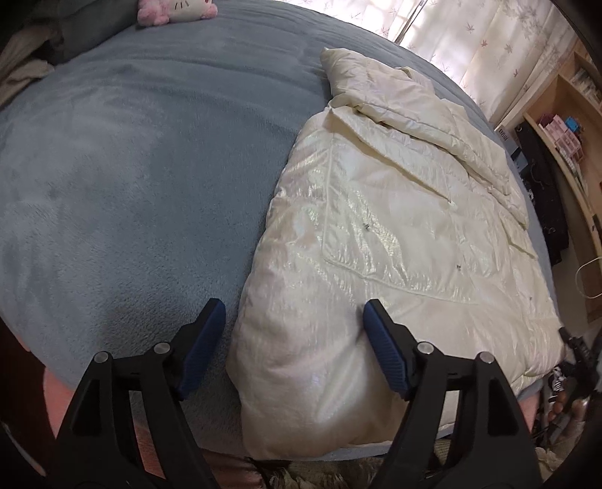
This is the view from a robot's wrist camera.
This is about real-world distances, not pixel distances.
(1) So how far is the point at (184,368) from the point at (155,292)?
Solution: 3.2 inches
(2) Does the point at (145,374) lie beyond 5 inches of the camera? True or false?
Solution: False
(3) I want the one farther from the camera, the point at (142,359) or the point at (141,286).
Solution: The point at (141,286)
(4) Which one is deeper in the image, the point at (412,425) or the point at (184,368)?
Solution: The point at (184,368)
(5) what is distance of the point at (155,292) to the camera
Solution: 4.9 inches
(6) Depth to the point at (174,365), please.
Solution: 2.5 inches
